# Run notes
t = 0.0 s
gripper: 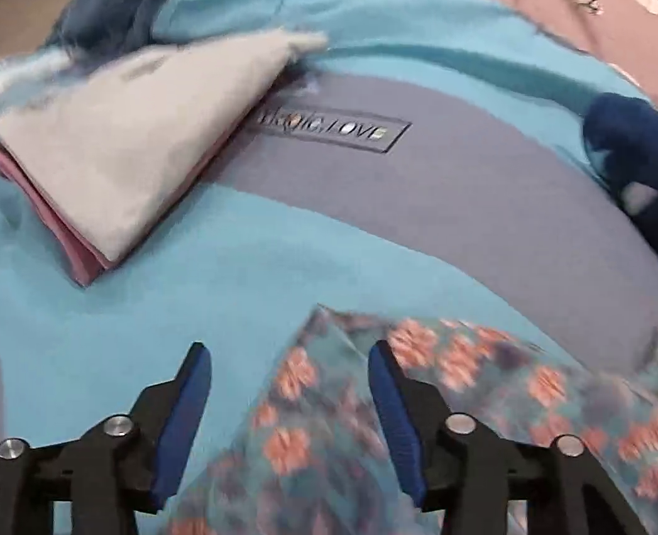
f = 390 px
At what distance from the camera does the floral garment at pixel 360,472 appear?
141 mm
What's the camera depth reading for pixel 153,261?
260 mm
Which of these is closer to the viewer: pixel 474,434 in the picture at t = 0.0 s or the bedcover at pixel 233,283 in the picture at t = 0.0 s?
Pixel 474,434 in the picture at t = 0.0 s
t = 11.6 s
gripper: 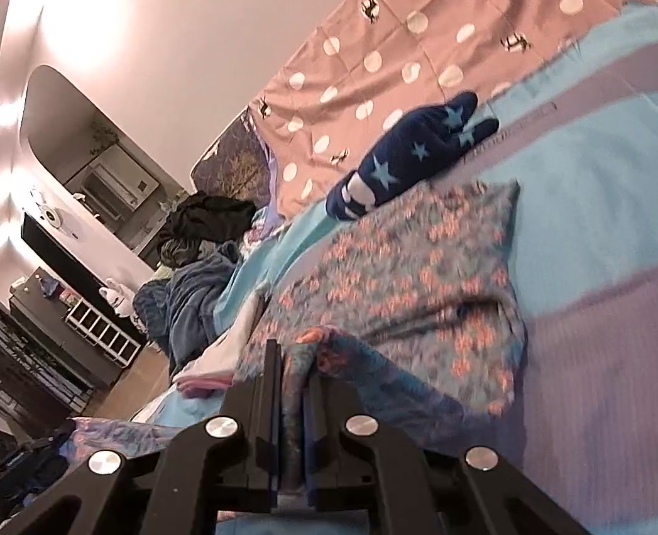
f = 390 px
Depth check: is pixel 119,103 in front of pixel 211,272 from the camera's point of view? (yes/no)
No
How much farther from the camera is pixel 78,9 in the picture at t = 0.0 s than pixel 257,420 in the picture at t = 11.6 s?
321 mm
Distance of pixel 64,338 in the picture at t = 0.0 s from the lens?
229 mm
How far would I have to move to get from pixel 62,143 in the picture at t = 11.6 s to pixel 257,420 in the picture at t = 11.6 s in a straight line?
4371 mm
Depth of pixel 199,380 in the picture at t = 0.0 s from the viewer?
100 mm
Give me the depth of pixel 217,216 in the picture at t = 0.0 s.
271 mm
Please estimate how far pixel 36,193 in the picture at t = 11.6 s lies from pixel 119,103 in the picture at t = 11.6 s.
1877 mm
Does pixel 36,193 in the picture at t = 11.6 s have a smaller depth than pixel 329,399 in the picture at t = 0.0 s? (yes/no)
No
